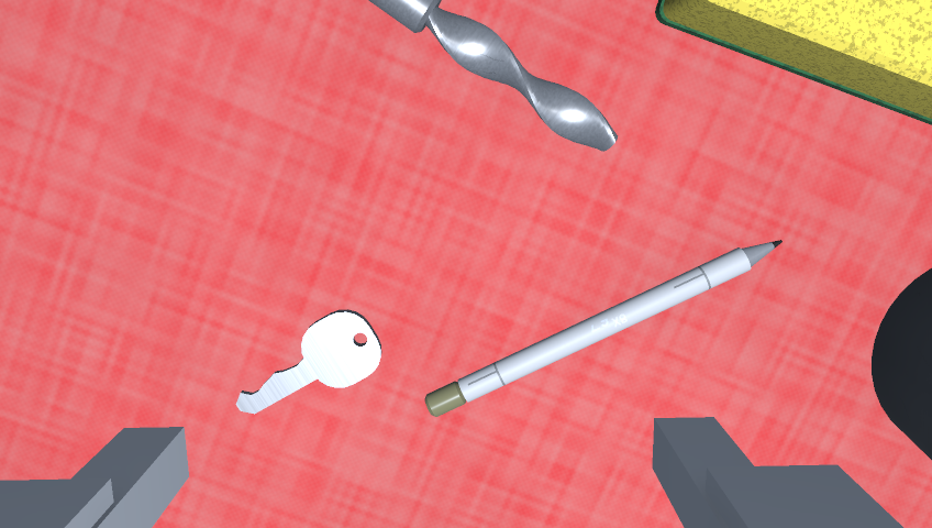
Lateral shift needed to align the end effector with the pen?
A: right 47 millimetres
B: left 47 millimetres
A
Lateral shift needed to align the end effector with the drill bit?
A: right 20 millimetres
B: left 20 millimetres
A
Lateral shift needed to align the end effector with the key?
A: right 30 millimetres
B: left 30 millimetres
B
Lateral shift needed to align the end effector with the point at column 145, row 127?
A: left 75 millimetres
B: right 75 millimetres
A
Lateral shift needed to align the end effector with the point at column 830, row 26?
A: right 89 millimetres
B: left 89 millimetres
A
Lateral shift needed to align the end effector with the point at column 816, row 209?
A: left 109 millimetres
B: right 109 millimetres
B
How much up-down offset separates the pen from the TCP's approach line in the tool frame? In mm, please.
Up 13 millimetres.
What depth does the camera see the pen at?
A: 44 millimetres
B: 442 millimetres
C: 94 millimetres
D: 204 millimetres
D
